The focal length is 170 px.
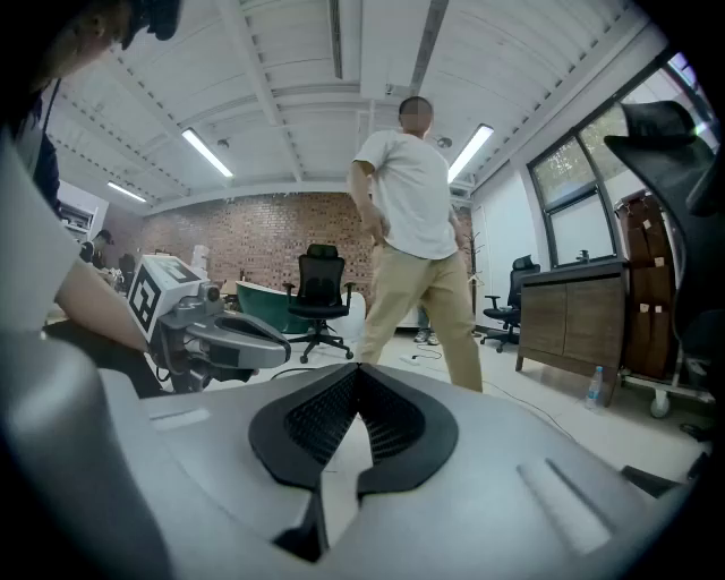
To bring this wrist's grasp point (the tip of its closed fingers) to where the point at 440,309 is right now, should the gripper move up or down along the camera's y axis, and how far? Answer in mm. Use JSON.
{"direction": "down", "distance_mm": 47}

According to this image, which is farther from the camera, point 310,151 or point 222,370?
point 310,151

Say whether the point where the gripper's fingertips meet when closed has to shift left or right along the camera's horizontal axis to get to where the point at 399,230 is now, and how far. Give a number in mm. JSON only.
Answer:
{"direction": "right", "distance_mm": 149}

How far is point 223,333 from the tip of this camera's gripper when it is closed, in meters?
0.135

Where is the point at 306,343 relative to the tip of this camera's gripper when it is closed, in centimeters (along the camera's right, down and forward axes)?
(-58.5, 59.0, 164.6)

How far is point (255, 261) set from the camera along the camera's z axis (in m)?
2.797

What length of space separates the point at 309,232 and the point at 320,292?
5.049 ft

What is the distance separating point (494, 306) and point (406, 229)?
216.2 centimetres

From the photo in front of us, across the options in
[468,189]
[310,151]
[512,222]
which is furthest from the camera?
[468,189]

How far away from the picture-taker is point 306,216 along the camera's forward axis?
2.896 metres

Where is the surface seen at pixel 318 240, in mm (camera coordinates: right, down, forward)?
(-730, -762, 2868)

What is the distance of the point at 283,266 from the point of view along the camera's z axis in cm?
281.1

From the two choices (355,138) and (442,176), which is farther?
(355,138)

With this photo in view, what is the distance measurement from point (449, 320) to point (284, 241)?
2941mm

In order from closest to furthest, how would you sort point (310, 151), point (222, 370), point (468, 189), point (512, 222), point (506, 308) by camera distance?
1. point (222, 370)
2. point (506, 308)
3. point (512, 222)
4. point (310, 151)
5. point (468, 189)

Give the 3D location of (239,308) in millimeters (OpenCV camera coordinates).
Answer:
(-1954, 389, 2405)

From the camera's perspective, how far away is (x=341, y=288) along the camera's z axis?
279.5cm

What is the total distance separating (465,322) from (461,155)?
2.405 m

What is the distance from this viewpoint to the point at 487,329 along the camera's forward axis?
2.443m

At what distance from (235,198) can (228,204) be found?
0.191 metres

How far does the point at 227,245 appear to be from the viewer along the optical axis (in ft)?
9.176

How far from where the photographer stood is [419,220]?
0.619 meters

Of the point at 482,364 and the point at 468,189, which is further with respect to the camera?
the point at 468,189

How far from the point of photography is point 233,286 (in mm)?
2410

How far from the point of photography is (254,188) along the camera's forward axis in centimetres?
290.6

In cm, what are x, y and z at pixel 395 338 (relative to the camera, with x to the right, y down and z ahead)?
(48.7, 74.7, 229.7)

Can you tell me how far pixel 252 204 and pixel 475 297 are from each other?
4.464m
